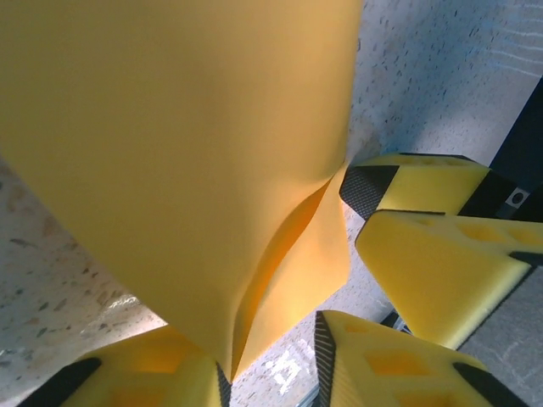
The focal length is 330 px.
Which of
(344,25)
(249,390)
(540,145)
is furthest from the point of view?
(540,145)

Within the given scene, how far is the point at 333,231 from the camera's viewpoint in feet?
0.470

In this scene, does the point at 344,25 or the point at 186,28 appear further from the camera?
the point at 344,25

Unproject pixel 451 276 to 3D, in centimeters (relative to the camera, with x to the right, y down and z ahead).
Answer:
(4.6, 1.9, 8.3)

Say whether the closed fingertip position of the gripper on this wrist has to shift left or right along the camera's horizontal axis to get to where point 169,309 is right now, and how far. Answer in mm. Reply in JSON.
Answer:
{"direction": "left", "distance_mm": 25}

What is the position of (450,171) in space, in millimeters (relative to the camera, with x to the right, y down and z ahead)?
(78, -14, 142)

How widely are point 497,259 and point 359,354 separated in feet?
0.133

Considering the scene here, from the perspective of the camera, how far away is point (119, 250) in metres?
0.067

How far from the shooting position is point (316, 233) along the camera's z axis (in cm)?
12.6

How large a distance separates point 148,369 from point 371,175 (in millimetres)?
112

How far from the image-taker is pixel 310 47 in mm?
85

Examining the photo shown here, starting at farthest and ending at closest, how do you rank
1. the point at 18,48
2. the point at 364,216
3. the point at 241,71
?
the point at 364,216, the point at 241,71, the point at 18,48

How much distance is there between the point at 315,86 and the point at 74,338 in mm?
90

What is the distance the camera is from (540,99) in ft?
1.609

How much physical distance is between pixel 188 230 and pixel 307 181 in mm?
47

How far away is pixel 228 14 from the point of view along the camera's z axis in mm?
64

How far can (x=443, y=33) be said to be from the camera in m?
0.148

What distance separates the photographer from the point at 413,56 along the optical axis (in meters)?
0.137

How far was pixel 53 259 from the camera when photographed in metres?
0.065

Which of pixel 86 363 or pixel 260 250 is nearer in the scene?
pixel 86 363

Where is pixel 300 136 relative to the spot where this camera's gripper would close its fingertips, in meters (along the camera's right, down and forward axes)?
(0.007, -0.054, 0.004)

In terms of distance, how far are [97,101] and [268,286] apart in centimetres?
7.1

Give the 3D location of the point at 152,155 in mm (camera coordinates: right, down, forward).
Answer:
(-23, -9, 65)

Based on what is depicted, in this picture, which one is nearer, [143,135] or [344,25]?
[143,135]

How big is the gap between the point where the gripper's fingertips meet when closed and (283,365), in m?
0.142

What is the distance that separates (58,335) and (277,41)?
0.276ft

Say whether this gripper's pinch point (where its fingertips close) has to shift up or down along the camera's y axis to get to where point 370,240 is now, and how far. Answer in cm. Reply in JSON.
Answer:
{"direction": "up", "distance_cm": 2.3}
